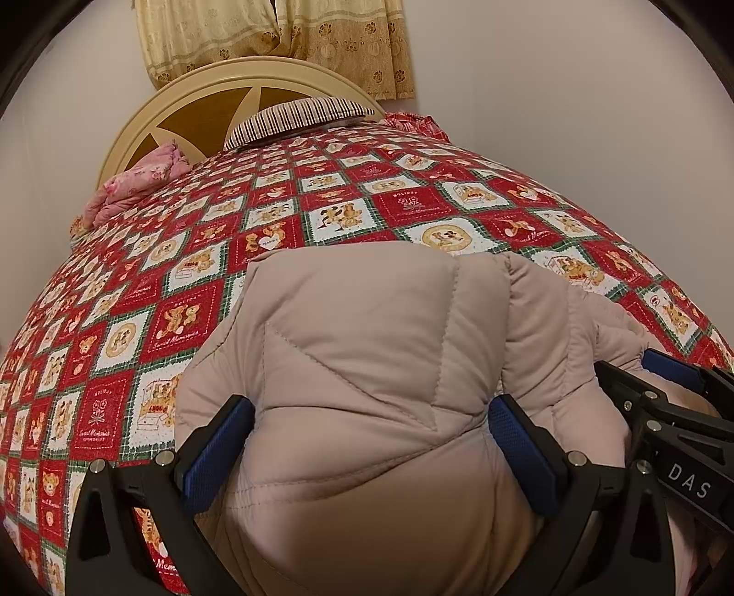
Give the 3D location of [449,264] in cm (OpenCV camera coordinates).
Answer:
(2.7, -1.7, 9.5)

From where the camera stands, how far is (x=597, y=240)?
26.7 cm

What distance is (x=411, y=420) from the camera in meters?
0.082

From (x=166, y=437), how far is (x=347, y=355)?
16.0cm

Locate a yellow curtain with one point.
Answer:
(285, 41)

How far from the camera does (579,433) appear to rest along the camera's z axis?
7.9cm

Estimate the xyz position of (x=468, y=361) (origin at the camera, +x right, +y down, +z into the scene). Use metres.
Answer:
(0.033, 0.016, 0.092)

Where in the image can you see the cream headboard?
(220, 87)

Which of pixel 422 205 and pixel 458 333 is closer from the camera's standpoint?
pixel 458 333

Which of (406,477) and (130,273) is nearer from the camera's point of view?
(406,477)

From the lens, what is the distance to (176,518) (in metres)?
0.038

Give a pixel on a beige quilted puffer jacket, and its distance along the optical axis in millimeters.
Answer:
(358, 348), 87 millimeters

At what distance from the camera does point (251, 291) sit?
111 mm

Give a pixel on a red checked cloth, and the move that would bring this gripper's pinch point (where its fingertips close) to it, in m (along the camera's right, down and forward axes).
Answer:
(413,123), offset (0.221, -1.029, 1.080)

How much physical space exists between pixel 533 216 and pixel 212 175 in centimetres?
89.4

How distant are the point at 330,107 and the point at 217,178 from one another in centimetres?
60.7

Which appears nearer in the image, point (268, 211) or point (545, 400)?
point (545, 400)

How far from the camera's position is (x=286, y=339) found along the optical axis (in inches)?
3.76

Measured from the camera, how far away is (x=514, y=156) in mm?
1253

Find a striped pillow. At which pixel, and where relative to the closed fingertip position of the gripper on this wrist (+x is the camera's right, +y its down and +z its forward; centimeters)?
(298, 117), offset (-29.8, -85.8, 80.5)

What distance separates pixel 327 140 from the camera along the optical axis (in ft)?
2.726

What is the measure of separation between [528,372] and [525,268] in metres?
0.041
